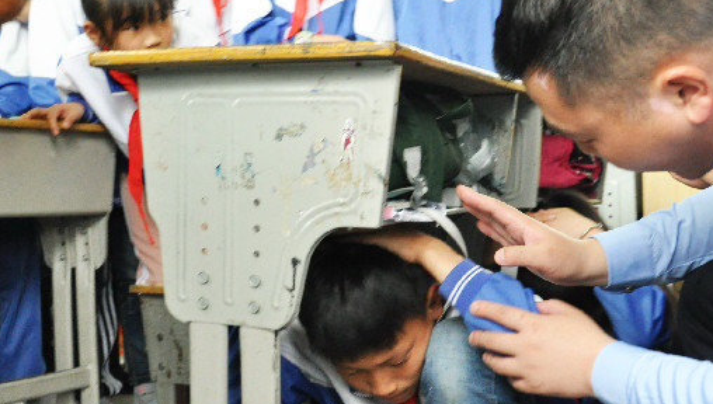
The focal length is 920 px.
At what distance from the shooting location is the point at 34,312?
92.3 inches

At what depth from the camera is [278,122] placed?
3.82ft

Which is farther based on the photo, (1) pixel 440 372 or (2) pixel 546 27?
(1) pixel 440 372

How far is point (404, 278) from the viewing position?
1.30 m

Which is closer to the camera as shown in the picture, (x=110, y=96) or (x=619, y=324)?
(x=619, y=324)

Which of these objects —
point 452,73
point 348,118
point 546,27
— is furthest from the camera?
point 452,73

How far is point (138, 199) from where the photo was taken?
2142mm

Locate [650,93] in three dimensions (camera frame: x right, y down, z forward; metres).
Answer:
(0.28, -0.10, 0.86)

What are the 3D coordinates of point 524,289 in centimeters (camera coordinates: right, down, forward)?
(22, 11, 120)

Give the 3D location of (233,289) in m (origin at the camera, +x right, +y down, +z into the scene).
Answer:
(-0.16, 0.11, 1.20)

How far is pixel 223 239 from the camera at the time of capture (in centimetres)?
121

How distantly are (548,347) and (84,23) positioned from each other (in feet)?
5.84

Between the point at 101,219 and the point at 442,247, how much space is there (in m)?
1.17

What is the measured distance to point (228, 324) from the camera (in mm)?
1218

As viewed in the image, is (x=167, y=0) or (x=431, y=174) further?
(x=167, y=0)

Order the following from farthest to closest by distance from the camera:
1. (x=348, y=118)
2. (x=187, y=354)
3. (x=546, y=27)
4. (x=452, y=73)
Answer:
(x=187, y=354), (x=452, y=73), (x=348, y=118), (x=546, y=27)

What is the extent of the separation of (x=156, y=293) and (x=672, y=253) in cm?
104

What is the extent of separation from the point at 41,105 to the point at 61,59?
13cm

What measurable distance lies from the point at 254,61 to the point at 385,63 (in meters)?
0.17

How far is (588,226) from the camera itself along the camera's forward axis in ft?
6.00

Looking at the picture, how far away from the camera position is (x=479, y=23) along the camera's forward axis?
8.45ft

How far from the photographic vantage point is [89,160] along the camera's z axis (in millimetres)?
2123

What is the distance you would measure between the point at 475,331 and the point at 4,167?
3.95 feet
